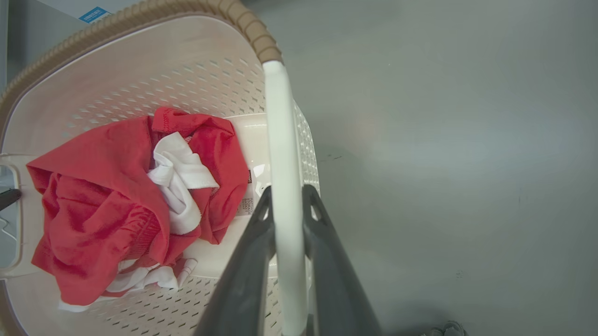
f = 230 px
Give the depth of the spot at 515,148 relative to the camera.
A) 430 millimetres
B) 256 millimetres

B) 256 millimetres

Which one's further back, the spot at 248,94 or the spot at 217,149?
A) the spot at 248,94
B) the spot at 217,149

B) the spot at 217,149

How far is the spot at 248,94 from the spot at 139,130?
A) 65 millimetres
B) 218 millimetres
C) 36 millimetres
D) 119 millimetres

D) 119 millimetres

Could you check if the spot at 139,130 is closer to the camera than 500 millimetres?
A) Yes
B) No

A) Yes

